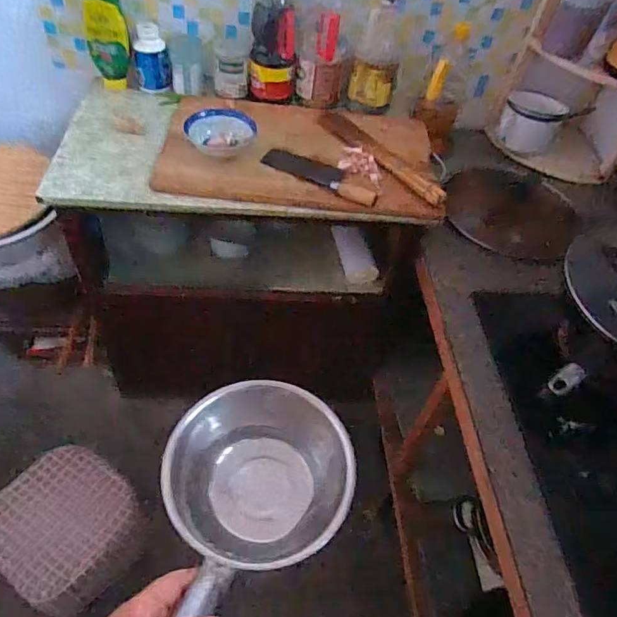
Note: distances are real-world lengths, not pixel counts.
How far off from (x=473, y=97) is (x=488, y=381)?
828 mm

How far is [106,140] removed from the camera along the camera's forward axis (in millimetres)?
1058

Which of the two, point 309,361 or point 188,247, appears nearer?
point 188,247

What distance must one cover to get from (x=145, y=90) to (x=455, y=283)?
0.863 m

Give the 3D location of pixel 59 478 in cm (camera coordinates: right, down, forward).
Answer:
(-53.6, 36.6, 102.7)

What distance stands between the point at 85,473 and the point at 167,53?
0.975 metres

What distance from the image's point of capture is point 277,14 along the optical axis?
1.095 meters

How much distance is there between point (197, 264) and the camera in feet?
3.972

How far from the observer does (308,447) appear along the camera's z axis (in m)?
0.523

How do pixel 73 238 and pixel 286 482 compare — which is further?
pixel 73 238

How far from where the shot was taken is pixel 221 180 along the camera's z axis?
0.973 metres

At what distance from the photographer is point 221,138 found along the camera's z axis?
1.007 meters

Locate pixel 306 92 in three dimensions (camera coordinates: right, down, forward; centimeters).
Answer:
(-0.5, -51.3, 117.9)

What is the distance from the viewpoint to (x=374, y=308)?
1.281 metres

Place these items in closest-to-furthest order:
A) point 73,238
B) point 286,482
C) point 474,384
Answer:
point 286,482 → point 474,384 → point 73,238

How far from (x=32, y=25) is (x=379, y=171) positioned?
103.4cm

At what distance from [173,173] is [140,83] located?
36.5 cm

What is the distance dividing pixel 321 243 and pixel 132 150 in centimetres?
48.8

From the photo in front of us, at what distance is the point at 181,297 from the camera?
121.7 cm

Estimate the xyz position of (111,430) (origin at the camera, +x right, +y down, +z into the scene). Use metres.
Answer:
(-0.584, 0.362, 1.421)

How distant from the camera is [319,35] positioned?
1121 millimetres

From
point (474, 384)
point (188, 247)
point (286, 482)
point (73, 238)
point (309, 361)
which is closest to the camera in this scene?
point (286, 482)

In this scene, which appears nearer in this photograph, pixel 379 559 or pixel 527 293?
pixel 527 293
